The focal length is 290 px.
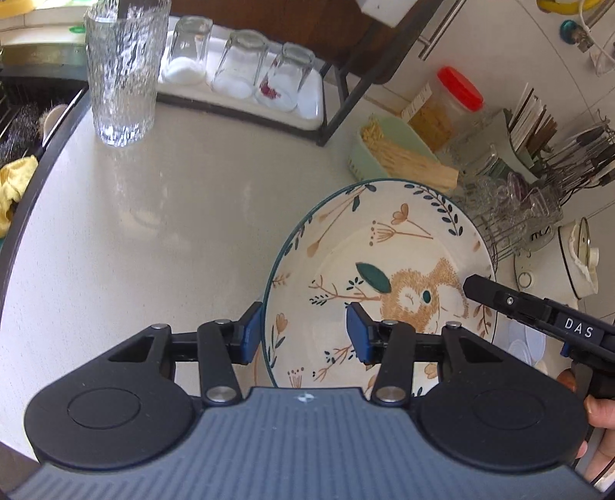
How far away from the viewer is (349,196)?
16.8 centimetres

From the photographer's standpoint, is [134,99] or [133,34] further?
[134,99]

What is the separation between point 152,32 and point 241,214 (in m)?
0.200

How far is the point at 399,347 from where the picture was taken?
0.081 m

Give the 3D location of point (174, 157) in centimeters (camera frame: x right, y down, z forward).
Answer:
(-14.2, -9.0, 28.0)

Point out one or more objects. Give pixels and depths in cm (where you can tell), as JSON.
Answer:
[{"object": "yellow cloth", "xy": [15, 185]}, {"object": "pale stone worktop", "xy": [185, 215], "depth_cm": 26.3}]

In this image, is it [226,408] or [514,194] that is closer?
[226,408]

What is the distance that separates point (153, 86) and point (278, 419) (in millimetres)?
296

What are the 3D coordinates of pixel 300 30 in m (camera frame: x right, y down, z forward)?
(-0.009, -0.269, 0.297)

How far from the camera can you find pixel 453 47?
1.124ft

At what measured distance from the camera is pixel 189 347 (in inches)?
3.52

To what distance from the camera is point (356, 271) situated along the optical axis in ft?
0.589

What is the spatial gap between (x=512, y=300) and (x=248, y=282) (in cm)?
22.5

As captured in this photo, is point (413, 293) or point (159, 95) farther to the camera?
point (159, 95)

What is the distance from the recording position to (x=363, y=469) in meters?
0.037

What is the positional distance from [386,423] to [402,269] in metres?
0.148

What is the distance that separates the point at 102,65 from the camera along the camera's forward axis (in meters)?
0.165

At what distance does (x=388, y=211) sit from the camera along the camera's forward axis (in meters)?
0.179
